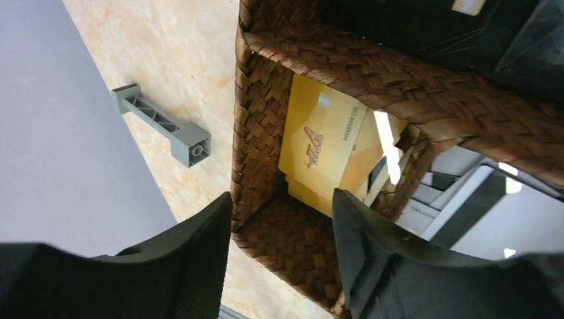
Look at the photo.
1. Tell me which is closer to the gripper's fingertips, the yellow plastic card seen at <320, 142> or the white card seen at <425, 211>.
A: the white card
B: the yellow plastic card
B
2. From the gripper's fingertips, is the basket seen at <259, 107> at most 0.08 m away in a straight line?
A: Yes
B: No
A
